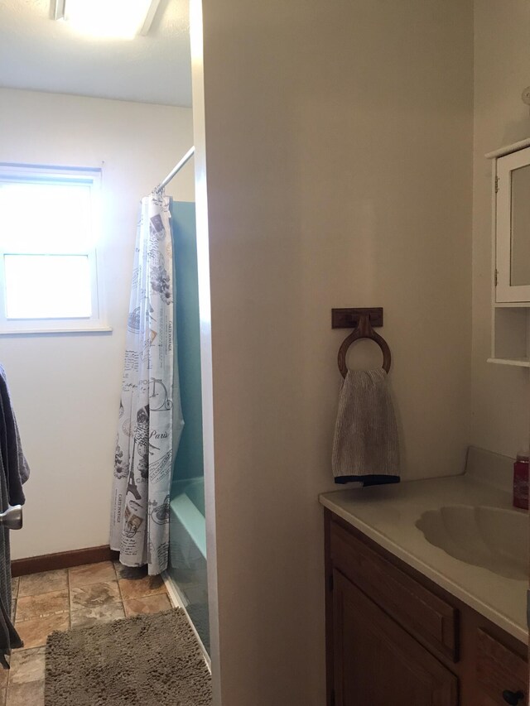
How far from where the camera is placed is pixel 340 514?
1524mm

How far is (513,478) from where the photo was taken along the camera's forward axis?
1.59 metres

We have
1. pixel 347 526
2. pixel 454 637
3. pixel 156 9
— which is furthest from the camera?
pixel 156 9

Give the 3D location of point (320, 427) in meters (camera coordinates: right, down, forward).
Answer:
(0.16, 0.22, 1.63)

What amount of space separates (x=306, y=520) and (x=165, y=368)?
49.9 inches

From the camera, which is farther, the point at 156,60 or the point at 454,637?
the point at 156,60

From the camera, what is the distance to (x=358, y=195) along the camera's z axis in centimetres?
163

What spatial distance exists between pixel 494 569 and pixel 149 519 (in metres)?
1.74

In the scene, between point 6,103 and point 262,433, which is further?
point 6,103

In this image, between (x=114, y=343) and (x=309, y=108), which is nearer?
(x=309, y=108)

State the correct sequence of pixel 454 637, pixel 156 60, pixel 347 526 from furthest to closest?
1. pixel 156 60
2. pixel 347 526
3. pixel 454 637

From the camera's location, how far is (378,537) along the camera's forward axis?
4.43 ft

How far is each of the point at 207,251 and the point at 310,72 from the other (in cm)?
59

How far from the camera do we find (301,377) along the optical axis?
5.26ft

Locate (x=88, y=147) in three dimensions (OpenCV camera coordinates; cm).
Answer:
(-92, -107, 290)

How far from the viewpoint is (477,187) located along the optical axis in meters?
1.73

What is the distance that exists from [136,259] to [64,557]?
1.63 m

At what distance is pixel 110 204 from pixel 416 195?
6.00 ft

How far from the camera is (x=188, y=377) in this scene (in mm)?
2781

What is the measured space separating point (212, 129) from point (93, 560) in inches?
96.3

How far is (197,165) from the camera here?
155 cm

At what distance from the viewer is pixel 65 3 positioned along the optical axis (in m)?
1.95

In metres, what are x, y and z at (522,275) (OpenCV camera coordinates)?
(0.67, -0.20, 1.46)
